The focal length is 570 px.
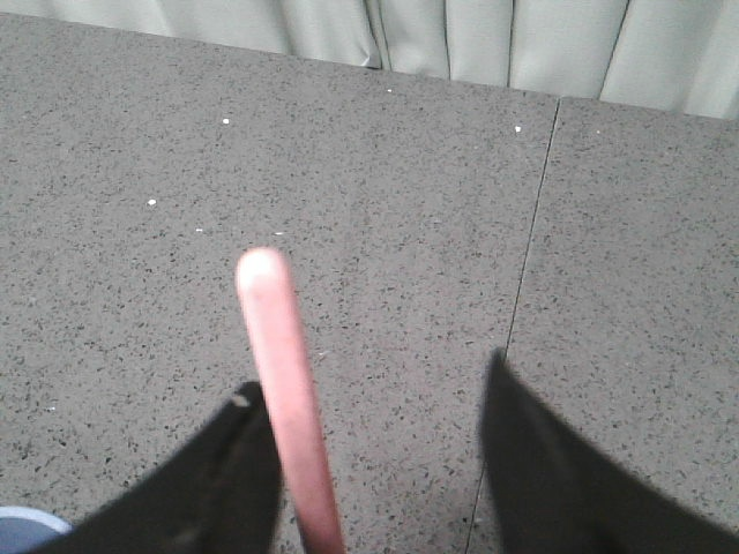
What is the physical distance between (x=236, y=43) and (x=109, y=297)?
0.934 ft

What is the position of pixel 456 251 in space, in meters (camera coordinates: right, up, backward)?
(0.057, 0.008, -0.357)

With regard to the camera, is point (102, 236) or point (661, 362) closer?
point (661, 362)

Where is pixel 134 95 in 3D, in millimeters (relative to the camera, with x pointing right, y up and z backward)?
(-192, 140, -476)

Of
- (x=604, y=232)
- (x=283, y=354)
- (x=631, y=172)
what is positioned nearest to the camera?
(x=283, y=354)

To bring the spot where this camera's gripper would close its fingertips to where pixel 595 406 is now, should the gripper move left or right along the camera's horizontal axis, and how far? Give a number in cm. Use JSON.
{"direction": "right", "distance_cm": 11.3}

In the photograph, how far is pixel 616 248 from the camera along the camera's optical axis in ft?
1.164

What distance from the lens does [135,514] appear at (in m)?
0.070

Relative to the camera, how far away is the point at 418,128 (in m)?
0.437

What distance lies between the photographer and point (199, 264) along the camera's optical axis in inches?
14.03

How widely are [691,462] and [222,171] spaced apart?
334mm

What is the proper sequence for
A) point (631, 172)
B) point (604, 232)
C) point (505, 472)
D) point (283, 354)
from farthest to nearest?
point (631, 172)
point (604, 232)
point (505, 472)
point (283, 354)

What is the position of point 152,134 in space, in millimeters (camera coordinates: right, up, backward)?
(-164, 100, -442)

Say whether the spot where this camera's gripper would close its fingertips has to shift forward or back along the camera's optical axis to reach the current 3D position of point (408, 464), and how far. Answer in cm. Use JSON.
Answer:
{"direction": "forward", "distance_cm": 15.5}

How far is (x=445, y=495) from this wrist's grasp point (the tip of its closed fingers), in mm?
167

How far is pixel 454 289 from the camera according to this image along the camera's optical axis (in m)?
0.338

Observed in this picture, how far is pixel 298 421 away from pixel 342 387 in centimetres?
22.8

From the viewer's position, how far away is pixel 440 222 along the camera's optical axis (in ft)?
1.225

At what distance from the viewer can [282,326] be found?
71 mm

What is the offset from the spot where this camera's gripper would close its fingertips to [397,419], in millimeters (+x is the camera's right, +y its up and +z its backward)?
(13, -47, -170)

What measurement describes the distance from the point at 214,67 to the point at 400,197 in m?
0.228

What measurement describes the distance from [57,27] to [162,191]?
11.02 inches

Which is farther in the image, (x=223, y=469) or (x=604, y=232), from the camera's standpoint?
(x=604, y=232)

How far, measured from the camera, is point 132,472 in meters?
0.274

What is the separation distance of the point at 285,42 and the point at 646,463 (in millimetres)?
424

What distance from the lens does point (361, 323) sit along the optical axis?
32.4 centimetres
